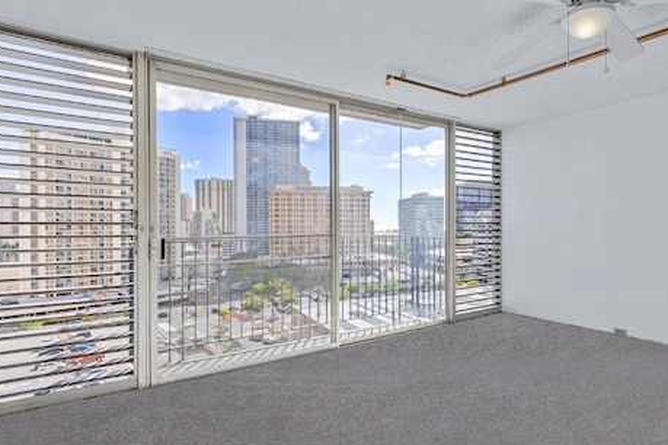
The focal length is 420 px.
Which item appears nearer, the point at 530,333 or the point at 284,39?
the point at 284,39

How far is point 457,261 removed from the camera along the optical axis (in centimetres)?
463

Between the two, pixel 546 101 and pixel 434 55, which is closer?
pixel 434 55

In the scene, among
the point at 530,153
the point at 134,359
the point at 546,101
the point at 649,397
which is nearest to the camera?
the point at 649,397

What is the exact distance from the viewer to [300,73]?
3.28m

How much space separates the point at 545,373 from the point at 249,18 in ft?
10.1

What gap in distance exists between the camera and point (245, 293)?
3.67 meters

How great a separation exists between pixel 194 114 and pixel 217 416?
84.4 inches

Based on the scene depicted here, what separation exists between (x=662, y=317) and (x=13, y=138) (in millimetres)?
5111

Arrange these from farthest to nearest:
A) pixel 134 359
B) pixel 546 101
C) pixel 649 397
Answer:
1. pixel 546 101
2. pixel 134 359
3. pixel 649 397

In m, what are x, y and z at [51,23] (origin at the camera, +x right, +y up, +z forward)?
(-1.61, 1.15, 2.68)

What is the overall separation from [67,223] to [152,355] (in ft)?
3.36

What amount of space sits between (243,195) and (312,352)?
146 centimetres

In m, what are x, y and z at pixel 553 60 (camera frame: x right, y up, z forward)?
(1.60, 1.18, 2.87)

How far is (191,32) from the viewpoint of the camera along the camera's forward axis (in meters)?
2.67

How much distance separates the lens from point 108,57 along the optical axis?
2994mm

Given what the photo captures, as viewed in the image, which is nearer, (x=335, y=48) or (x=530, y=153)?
(x=335, y=48)

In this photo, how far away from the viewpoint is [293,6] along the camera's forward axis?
2290mm

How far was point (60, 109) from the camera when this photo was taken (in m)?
2.89

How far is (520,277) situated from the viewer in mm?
4794

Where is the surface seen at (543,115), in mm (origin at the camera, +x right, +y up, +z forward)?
(2293, 1164, 4320)

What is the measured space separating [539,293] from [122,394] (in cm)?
411

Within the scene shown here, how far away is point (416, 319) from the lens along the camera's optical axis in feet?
15.1
